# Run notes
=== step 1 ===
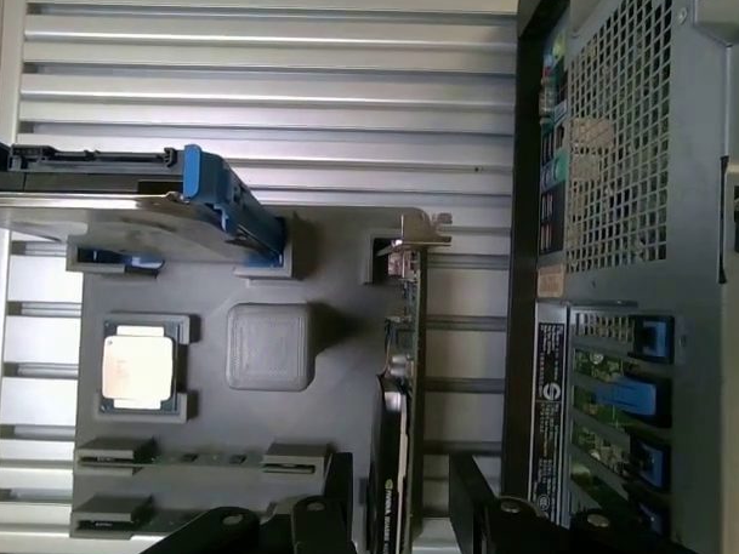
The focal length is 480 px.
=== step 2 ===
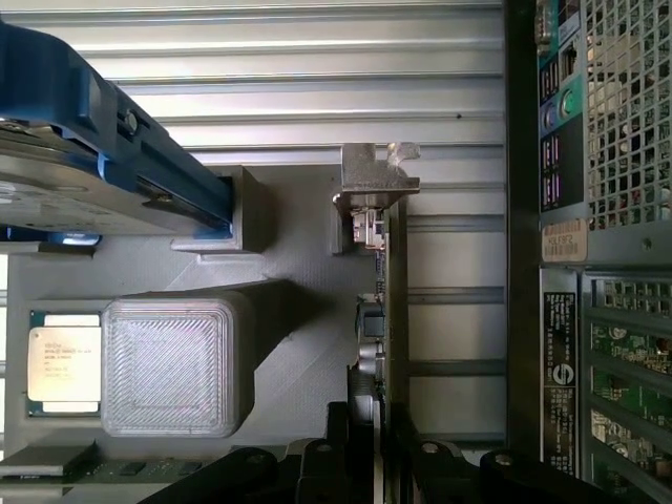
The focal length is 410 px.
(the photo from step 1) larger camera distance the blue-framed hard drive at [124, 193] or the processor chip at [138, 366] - The processor chip.
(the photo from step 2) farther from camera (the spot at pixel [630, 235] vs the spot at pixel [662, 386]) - The spot at pixel [662, 386].
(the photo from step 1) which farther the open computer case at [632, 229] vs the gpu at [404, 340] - The gpu.
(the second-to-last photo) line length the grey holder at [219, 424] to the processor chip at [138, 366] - 6.0 cm.
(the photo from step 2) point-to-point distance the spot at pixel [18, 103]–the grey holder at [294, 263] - 16.0 cm.
